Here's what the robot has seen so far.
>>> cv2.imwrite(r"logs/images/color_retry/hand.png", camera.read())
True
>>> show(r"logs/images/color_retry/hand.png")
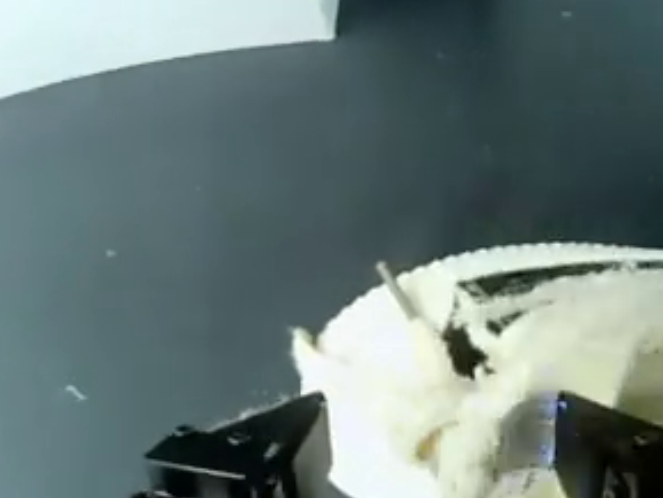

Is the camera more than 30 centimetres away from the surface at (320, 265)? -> no
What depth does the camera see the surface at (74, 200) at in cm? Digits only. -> 22.9
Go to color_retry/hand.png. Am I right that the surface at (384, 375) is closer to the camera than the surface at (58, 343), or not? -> yes
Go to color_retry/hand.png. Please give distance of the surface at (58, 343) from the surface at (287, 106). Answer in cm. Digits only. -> 16.7
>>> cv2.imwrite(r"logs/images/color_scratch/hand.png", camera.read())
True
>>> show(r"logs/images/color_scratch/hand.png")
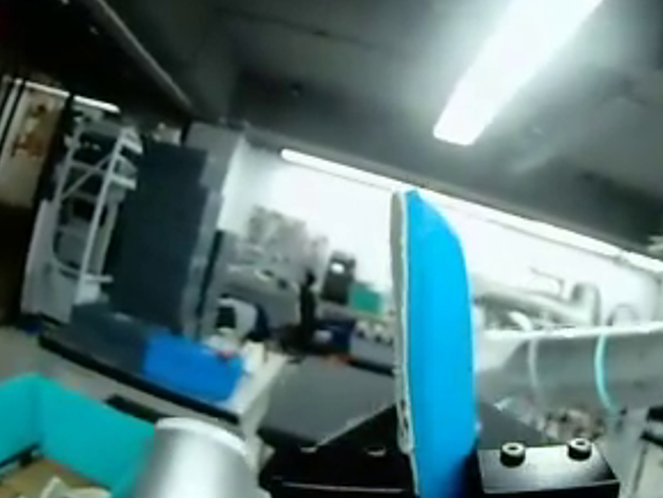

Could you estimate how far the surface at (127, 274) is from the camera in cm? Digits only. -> 184.3
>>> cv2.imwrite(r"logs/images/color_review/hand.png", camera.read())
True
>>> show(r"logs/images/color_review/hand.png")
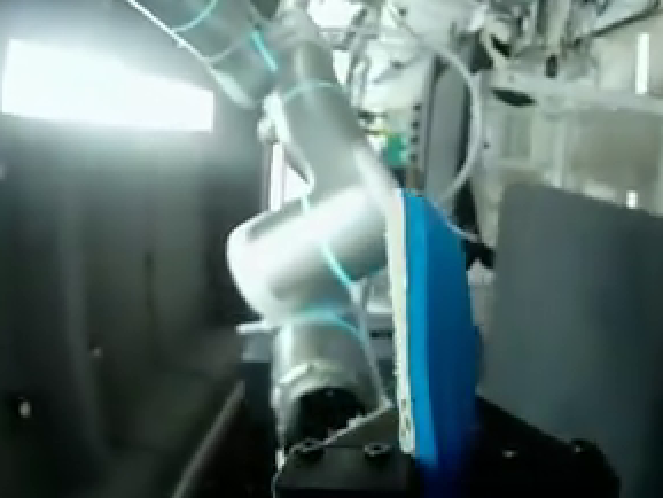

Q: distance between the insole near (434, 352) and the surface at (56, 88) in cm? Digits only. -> 214.8
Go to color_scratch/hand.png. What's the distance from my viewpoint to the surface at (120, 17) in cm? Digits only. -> 326.0
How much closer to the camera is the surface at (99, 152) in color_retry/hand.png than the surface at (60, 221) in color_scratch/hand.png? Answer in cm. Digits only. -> 350.2
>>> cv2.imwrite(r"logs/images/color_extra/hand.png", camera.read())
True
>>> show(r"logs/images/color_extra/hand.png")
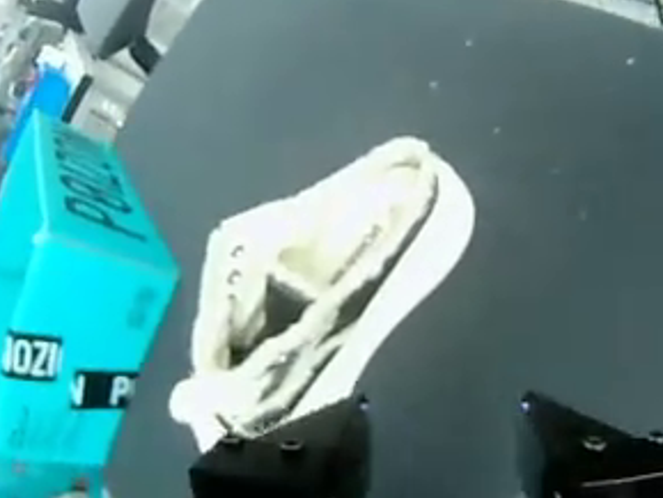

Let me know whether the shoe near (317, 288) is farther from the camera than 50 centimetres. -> no
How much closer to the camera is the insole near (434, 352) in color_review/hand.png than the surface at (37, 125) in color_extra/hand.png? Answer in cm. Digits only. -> 47.7
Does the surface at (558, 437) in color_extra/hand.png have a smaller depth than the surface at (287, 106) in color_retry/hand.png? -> yes
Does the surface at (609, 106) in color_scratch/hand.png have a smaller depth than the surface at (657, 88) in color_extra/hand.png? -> no
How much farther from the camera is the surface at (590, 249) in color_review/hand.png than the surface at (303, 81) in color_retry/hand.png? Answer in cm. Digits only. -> 15.5
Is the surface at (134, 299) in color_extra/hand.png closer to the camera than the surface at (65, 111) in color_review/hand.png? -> yes
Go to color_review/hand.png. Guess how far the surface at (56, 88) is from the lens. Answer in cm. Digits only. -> 173.3
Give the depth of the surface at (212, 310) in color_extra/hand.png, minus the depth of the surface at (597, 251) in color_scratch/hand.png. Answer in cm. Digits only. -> -428.0
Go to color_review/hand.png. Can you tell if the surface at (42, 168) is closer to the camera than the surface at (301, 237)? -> no
